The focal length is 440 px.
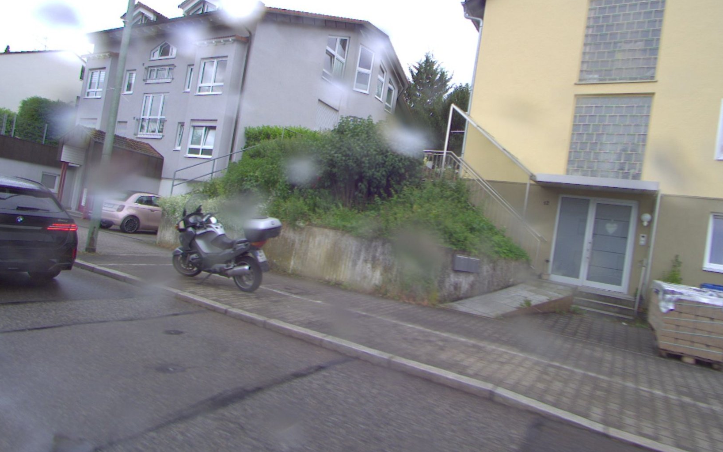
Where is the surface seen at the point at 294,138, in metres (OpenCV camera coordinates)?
(-2.36, -2.96, 15.32)

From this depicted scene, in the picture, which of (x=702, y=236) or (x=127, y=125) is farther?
(x=127, y=125)

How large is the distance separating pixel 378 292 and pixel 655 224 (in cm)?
747

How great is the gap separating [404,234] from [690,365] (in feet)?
17.7

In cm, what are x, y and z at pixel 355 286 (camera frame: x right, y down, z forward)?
(-14, 129, 966)

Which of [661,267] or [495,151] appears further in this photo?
[495,151]

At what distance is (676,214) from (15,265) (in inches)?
525

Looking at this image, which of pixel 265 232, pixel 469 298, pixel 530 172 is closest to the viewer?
pixel 265 232

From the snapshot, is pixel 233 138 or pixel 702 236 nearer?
pixel 702 236

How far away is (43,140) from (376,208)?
2321 cm

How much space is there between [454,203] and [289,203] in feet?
14.5

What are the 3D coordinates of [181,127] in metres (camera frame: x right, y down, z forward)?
(-8.86, -4.68, 21.79)

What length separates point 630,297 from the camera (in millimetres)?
10519

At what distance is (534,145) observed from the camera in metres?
12.7

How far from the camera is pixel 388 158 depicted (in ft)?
36.7

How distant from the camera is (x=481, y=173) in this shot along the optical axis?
13.4m

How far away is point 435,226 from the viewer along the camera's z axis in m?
9.22

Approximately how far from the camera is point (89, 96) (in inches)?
1017

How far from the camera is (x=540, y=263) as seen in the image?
12.3 meters

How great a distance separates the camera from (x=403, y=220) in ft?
32.1

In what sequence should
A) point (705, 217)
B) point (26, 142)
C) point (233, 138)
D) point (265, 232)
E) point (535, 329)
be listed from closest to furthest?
point (265, 232)
point (535, 329)
point (705, 217)
point (233, 138)
point (26, 142)

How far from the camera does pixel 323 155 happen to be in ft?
38.0

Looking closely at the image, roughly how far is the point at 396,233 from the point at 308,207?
2.79 m
